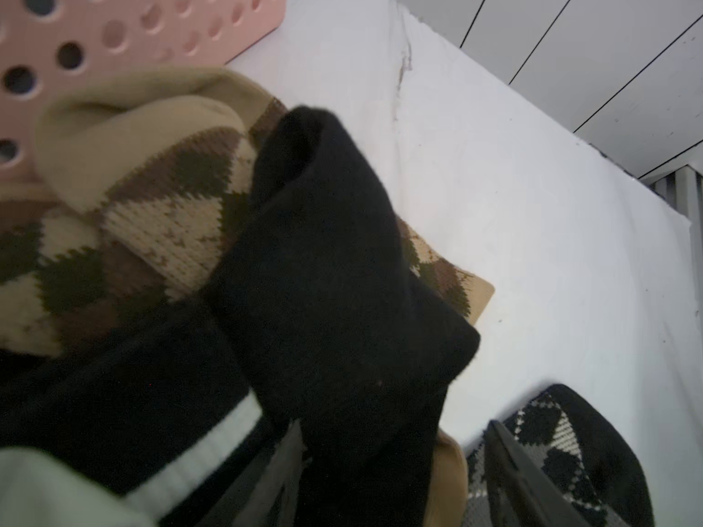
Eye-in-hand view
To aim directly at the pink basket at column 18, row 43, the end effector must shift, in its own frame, up.
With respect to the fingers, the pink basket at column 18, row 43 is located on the left.
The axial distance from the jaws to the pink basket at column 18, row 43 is 3.1 cm.
